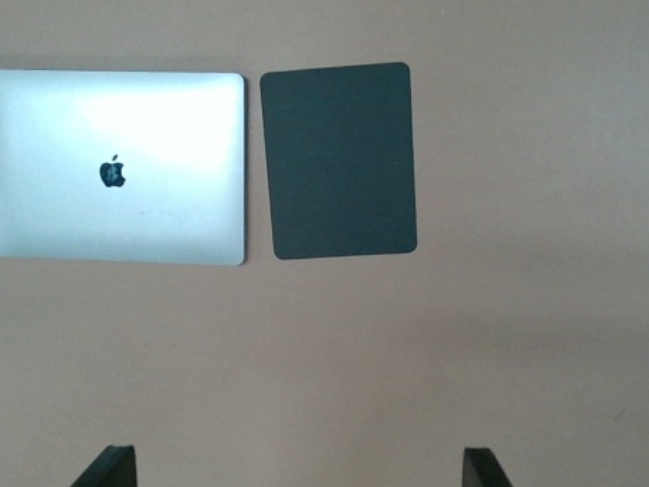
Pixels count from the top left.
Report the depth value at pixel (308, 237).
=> 64.1 cm.
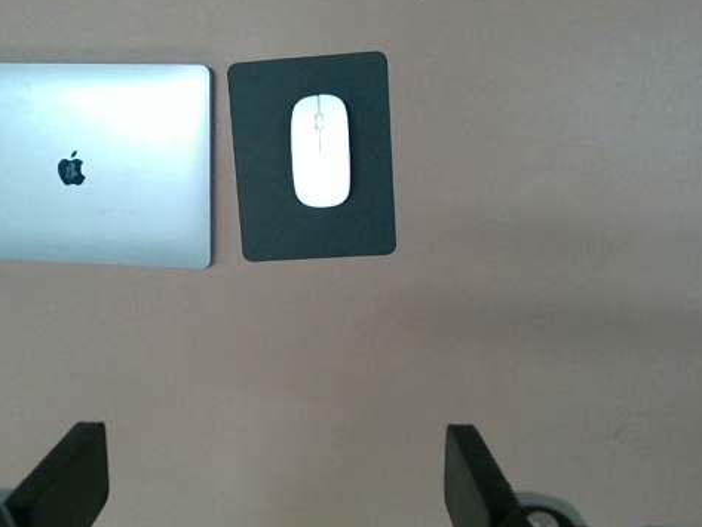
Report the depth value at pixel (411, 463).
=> 66.5 cm.
